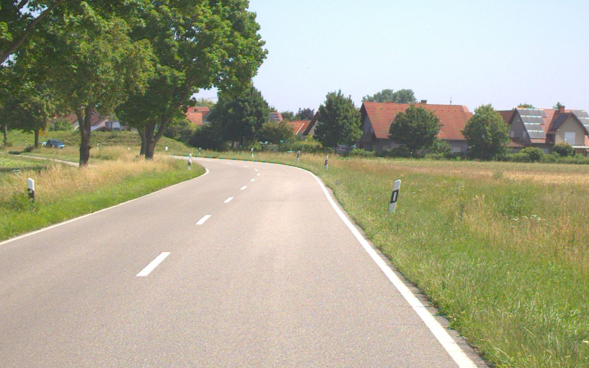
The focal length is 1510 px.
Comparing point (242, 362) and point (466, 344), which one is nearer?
point (242, 362)

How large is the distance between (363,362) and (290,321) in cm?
246

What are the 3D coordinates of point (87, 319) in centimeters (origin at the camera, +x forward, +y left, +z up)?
(1328, 182, -119)

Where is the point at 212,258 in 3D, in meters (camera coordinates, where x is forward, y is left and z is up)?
(20.23, 1.10, -0.99)

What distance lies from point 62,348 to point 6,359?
0.57m

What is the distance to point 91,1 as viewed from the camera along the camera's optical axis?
126 feet

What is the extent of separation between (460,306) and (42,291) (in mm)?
4632

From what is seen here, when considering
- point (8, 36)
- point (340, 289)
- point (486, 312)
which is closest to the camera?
point (486, 312)

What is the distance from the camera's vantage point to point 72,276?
17.7 metres

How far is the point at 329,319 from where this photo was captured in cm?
1341

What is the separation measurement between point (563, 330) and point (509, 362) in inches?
48.2

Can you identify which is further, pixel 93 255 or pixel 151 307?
pixel 93 255

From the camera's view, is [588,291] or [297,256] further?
[297,256]

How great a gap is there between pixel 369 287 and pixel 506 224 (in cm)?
1046

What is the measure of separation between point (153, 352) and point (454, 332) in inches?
110

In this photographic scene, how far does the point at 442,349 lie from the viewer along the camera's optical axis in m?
11.6

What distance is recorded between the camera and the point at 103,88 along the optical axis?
2487 inches

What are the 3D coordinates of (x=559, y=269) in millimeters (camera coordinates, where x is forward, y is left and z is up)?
(17045, -2997, -965)

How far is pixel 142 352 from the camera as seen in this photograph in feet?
36.7

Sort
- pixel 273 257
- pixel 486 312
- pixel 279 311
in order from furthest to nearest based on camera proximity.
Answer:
1. pixel 273 257
2. pixel 279 311
3. pixel 486 312

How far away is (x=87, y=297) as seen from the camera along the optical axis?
598 inches

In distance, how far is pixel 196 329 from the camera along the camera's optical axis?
12.7 meters

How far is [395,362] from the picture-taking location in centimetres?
1081
